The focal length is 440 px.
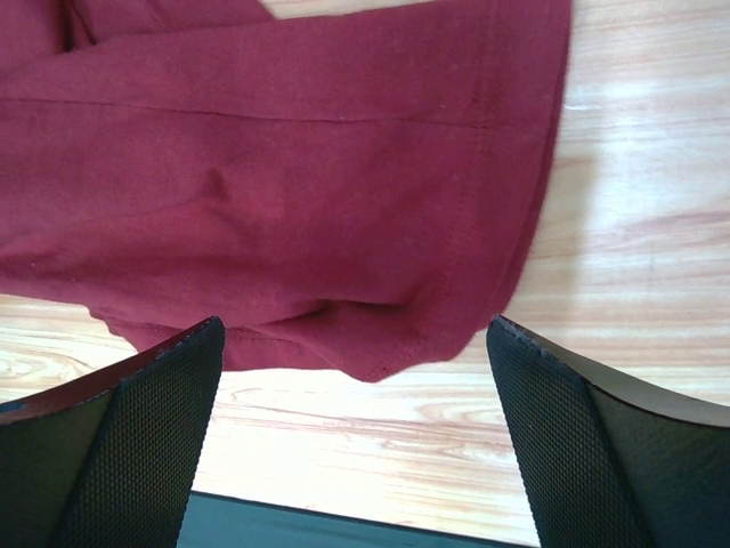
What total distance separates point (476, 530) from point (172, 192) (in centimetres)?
21.6

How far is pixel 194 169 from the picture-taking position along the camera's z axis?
0.561 feet

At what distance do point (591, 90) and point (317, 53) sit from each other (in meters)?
0.096

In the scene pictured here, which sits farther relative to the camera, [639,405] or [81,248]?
[81,248]

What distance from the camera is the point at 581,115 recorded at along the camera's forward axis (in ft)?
0.488

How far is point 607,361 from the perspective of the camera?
0.175 metres

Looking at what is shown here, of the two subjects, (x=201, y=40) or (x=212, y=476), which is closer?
(x=201, y=40)

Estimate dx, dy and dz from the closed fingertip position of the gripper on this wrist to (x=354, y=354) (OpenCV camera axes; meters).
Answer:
(-0.001, 0.013, 0.028)

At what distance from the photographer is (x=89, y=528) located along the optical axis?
0.255 feet

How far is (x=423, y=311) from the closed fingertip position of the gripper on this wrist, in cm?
3.7

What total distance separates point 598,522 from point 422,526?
0.563 feet

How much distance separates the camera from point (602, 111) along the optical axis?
146mm

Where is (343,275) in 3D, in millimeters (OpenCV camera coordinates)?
(-6, 1, 178)

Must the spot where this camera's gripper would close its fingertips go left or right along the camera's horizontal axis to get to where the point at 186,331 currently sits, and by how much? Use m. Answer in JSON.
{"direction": "left", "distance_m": 0.051}

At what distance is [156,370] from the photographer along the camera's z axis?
4.01 inches

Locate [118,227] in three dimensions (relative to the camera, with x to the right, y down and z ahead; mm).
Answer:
(-104, -19, 189)

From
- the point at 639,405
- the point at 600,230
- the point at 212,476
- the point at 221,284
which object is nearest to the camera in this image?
the point at 639,405

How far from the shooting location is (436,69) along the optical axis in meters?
0.154

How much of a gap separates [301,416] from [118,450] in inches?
5.84

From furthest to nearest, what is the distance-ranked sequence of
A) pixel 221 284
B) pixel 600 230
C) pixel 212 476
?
pixel 212 476 → pixel 221 284 → pixel 600 230

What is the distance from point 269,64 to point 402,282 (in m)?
0.097

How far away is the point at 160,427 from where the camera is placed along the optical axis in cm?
10.3

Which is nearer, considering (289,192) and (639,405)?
(639,405)

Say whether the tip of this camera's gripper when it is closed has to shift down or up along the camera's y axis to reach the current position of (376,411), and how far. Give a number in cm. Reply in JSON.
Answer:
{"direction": "down", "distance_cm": 4.7}

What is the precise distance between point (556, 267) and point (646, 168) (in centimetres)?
4.5

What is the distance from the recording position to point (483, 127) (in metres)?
0.156

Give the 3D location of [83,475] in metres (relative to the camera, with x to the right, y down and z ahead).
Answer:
(-0.047, 0.035, 0.075)
